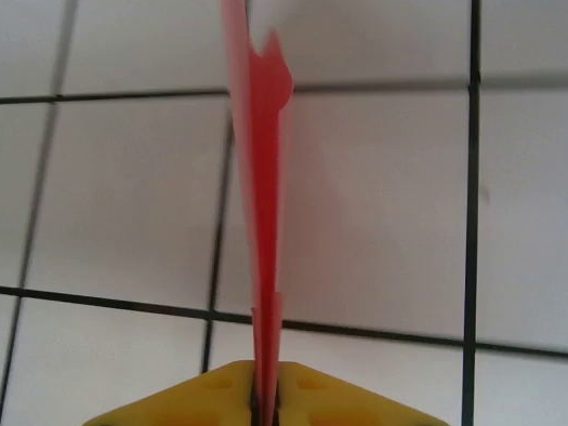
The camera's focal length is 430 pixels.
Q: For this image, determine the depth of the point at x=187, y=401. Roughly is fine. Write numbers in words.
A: seven centimetres
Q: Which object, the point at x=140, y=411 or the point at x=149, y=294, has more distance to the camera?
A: the point at x=149, y=294
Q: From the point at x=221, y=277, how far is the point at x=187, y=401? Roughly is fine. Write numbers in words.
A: eleven centimetres
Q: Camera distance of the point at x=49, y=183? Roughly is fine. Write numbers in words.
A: twenty-one centimetres
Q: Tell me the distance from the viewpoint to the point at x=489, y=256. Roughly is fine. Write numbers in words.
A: sixteen centimetres
